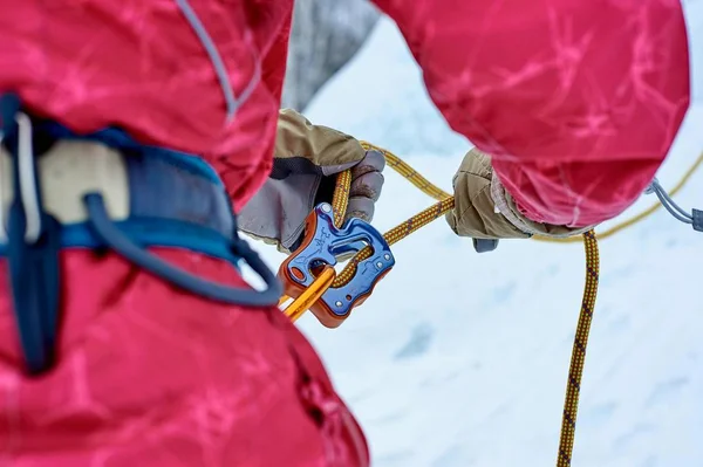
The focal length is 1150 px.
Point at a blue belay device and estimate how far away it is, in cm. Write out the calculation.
Pixel: (328, 254)
Endpoints: (313, 313), (356, 219)
Size in the image = √((356 - 313)² + (313 - 219)²) = 103 px
Actual size ≈ 7.0 cm
Depth = focal length · actual size / size in the image = 1150 · 7.0 / 103 = 78.2 cm
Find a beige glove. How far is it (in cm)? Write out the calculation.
Pixel: (309, 180)
Endpoints: (243, 231), (359, 143)
Size in the image = √((359 - 243)² + (231 - 143)²) = 146 px
Actual size ≈ 10.5 cm
Depth = focal length · actual size / size in the image = 1150 · 10.5 / 146 = 82.7 cm
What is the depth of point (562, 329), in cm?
102.9
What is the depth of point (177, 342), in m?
0.503
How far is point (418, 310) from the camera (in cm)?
107.2
